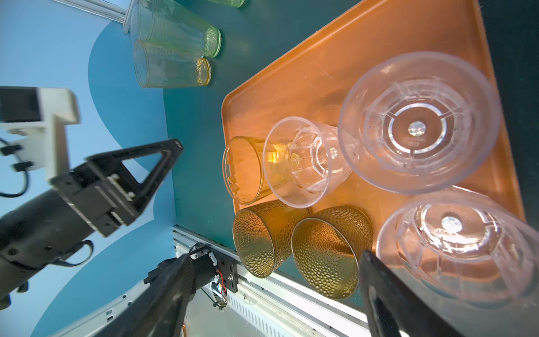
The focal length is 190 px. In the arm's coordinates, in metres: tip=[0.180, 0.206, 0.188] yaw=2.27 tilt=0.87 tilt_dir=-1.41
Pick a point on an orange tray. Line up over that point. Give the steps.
Orange tray: at (304, 86)
Spot straight below the gripper: (377, 193)
Error right in the image ≈ -0.100 m
Error up in the image ≈ 0.133 m
Image right, in the arm's axes = (cos(yaw), sin(yaw)) = (cos(2.27), sin(2.27)) = (-0.644, 0.765)
Image up, in the arm's axes = (-sin(yaw), cos(yaw)) = (-0.765, -0.644)
Move = error right × image right + error up × image up = -0.100 × (-0.644, 0.765) + 0.133 × (-0.765, -0.644) = (-0.037, -0.162) m
Target = tip + move = (0.180, 0.206) + (-0.037, -0.162) = (0.143, 0.044) m
Length of the move = √((-0.037)² + (-0.162)²) = 0.166 m
Lined up before the move (within 0.02 m)? 0.166 ≥ 0.02, so no
